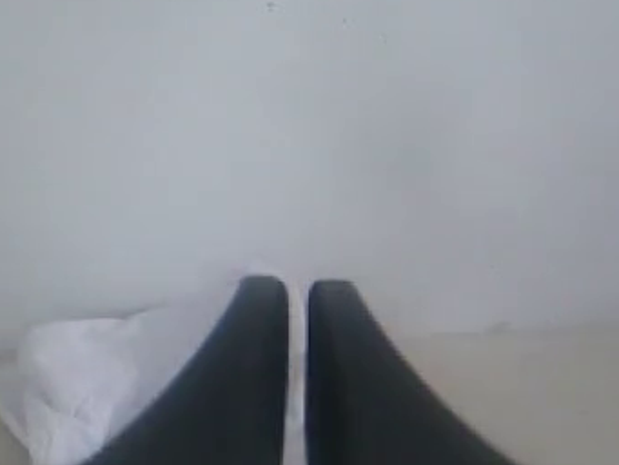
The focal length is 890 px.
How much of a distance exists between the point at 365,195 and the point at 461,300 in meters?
0.138

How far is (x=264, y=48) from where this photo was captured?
66.6 cm

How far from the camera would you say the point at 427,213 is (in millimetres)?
752

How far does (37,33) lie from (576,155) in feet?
1.455

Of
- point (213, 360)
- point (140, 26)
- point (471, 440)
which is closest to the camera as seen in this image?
point (471, 440)

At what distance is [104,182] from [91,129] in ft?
0.143

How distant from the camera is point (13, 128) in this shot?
2.155ft

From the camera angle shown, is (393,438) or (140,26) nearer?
(393,438)

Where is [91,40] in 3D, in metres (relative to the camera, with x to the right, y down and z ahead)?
(-0.159, -0.139, 0.640)

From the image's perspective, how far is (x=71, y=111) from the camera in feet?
2.164

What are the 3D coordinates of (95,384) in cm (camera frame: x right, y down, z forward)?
(-14.9, 10.5, 64.1)

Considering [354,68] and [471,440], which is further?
[354,68]

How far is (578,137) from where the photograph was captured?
2.442ft

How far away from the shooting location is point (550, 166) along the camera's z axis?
751 mm

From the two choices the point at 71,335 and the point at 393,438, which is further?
the point at 71,335

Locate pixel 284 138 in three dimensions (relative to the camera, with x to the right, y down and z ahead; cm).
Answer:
(-2.0, -7.4, 70.0)

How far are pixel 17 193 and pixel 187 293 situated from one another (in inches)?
6.19

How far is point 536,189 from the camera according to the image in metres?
0.759

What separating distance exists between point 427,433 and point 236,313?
3.4 centimetres

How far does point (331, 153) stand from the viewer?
0.713 m

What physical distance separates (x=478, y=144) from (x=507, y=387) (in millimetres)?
196

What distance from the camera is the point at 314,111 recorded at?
0.696 m

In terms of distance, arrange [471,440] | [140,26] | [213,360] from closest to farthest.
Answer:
[471,440], [213,360], [140,26]
